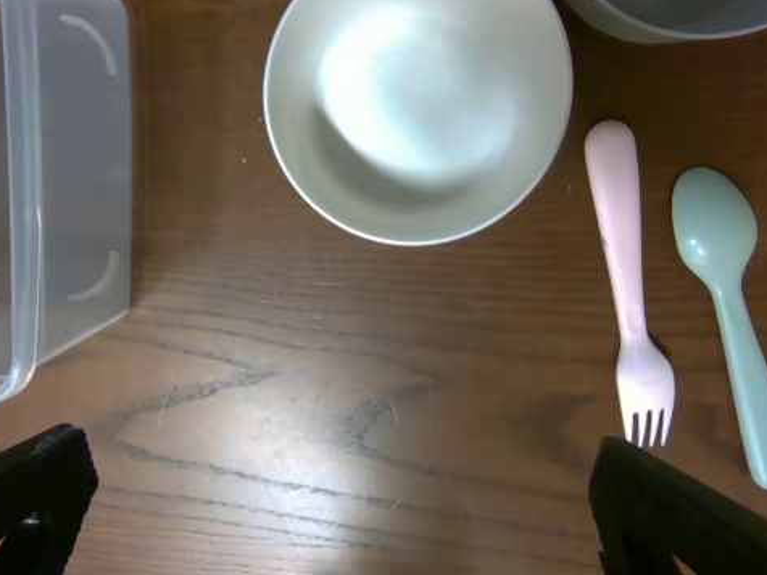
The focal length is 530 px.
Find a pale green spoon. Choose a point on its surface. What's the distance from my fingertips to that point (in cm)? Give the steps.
Where the fingertips would meet: at (332, 475), depth ≈ 9.5 cm
Pale green spoon: at (713, 215), depth ≈ 23.2 cm
Forward = object depth − fingertip depth = 23.2 − 9.5 = 13.7 cm
Right of the fingertips ≈ 17.0 cm
Down from the fingertips ≈ -6.5 cm
Total distance = √(forward² + right² + down²) = √(13.7² + 17.0² + (-6.5)²) = 22.8 cm
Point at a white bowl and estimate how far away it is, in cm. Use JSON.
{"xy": [419, 81], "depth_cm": 24.3}
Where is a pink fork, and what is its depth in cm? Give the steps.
Location: (645, 372)
Edge pixels: (609, 121), (654, 445)
Apparent span = √((654 − 609)² + (445 − 121)²) = 327 px
Real span ≈ 15.7 cm
Depth = focal length × real span / apparent span = 530 × 15.7 / 327 = 25.4 cm
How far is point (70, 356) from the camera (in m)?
0.288
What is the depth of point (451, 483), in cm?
27.3
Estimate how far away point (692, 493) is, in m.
0.071
